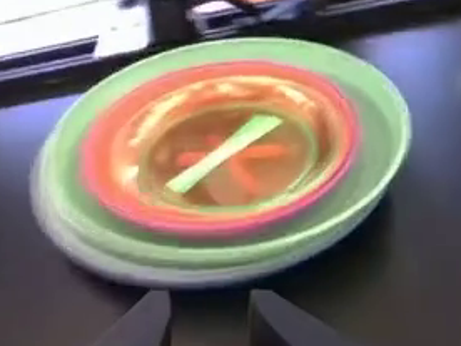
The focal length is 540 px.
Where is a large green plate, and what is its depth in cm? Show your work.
Location: (373, 146)
Opposite edges: (35, 162), (403, 162)
Span in pixels = 403 - 35 = 368 px
Real span ≈ 25.7 cm
Distance from the camera = focal length * real span / span in pixels = 540 * 25.7 / 368 = 37.7 cm
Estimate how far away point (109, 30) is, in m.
0.641
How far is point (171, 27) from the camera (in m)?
0.576
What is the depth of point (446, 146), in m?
0.402
